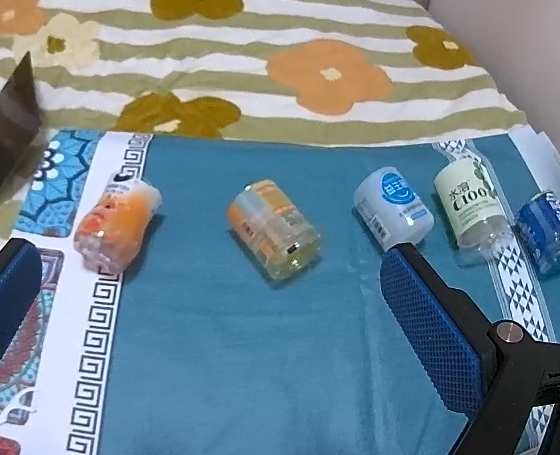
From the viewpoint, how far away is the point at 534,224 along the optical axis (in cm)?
41.5

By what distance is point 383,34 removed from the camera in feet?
3.32

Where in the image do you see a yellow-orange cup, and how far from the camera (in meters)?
[272, 229], 0.356 meters

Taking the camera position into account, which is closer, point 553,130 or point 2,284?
point 2,284

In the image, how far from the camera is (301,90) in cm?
83.7

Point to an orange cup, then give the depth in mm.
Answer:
(116, 221), 334 mm

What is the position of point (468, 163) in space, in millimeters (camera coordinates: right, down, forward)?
(216, -61, 427)

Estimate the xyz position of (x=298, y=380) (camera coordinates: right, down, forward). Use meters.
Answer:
(0.020, 0.134, 0.339)

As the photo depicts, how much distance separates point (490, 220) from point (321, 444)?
0.884ft

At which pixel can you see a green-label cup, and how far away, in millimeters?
[470,208], 402 millimeters

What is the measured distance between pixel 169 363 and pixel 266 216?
0.506 feet

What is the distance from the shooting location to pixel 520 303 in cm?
40.3

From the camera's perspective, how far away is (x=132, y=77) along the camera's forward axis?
806mm

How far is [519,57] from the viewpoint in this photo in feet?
3.21

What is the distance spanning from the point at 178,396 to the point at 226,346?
0.201ft

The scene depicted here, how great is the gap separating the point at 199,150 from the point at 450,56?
83.6 centimetres

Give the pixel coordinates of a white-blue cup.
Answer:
(392, 208)

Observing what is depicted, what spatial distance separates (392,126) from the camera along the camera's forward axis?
2.639 ft

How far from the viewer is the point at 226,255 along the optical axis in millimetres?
396

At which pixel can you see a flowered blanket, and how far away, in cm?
(217, 39), 89.6 cm

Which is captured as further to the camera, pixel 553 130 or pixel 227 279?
pixel 553 130

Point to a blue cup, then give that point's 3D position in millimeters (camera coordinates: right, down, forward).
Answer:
[547, 229], at (310, 23, 401)

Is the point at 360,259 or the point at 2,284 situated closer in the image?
the point at 2,284
